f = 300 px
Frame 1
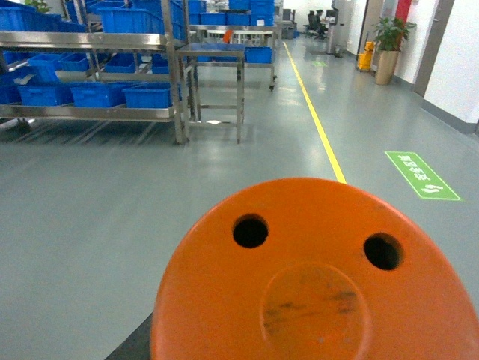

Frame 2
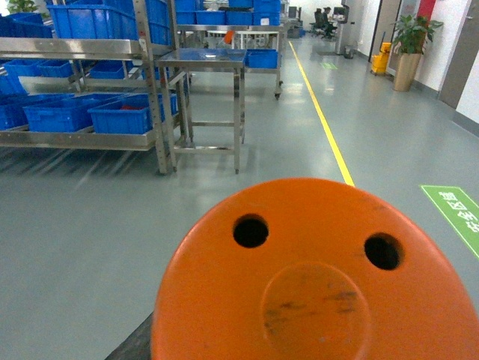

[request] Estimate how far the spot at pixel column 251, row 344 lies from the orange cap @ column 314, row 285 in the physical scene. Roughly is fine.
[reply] About 19mm, straight-line.
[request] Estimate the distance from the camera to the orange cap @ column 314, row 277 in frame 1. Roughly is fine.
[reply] Looks like 72mm.
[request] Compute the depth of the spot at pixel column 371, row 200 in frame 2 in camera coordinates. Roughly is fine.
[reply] About 83mm from the camera.
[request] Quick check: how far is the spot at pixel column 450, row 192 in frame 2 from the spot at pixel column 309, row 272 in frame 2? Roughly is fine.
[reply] My estimate is 2432mm.
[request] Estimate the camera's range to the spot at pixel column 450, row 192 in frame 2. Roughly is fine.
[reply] Its depth is about 2062mm.
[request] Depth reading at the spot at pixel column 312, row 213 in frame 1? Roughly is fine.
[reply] Estimated at 81mm.
